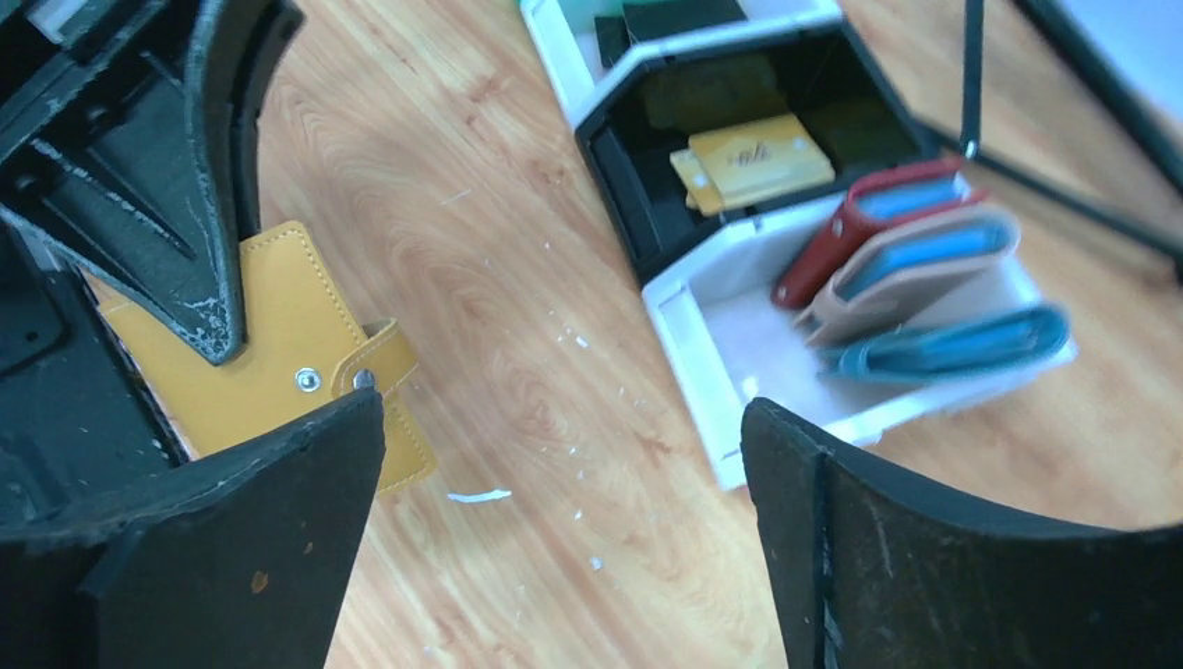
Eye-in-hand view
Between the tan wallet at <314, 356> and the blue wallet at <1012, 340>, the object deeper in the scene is the blue wallet.
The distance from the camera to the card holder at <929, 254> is 28cm.
